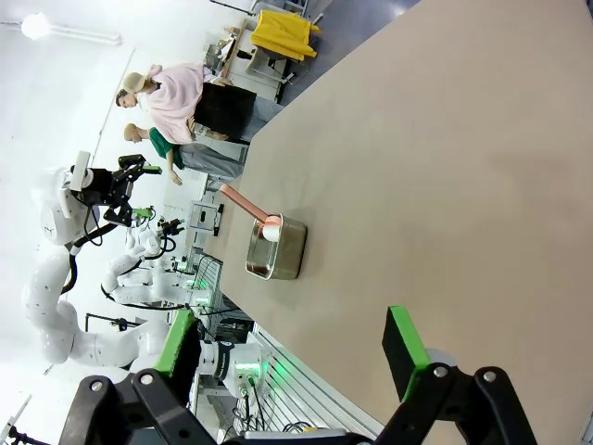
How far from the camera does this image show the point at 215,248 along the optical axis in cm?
260.7

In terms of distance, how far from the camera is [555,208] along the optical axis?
21.5 cm

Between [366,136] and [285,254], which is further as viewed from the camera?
[285,254]

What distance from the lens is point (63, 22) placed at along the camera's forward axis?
3419 millimetres

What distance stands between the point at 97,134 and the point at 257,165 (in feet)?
12.85

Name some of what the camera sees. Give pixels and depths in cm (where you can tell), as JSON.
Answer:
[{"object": "table", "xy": [444, 184], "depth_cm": 34.2}, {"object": "pan", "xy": [277, 246]}]

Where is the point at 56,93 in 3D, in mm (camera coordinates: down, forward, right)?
(-1901, 3580, -3386)

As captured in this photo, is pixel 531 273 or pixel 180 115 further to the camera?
pixel 180 115

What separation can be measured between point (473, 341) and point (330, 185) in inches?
14.94

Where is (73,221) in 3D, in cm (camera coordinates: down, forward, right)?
(-1.7, 61.4, -48.2)

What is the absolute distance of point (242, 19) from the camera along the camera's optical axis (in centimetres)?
399.1

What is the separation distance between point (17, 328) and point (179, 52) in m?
4.65

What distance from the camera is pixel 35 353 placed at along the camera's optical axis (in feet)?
11.44

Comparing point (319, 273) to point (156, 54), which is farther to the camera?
point (156, 54)

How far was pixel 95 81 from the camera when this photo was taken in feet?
12.55

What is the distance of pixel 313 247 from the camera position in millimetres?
588

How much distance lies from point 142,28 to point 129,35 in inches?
9.84

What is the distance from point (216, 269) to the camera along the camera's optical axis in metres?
2.33
